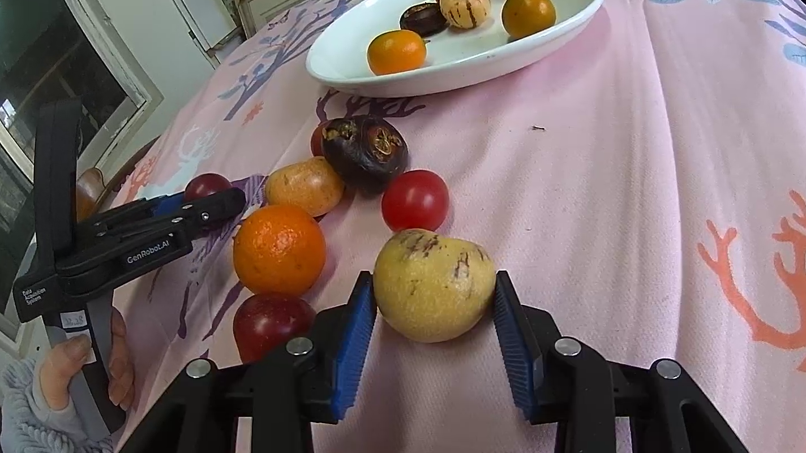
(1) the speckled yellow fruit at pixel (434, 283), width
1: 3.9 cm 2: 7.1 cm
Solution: 1
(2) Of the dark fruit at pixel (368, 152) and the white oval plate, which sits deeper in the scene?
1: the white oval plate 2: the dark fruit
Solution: 1
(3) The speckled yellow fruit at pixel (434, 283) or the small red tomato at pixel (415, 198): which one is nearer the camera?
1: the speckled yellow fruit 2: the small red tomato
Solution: 1
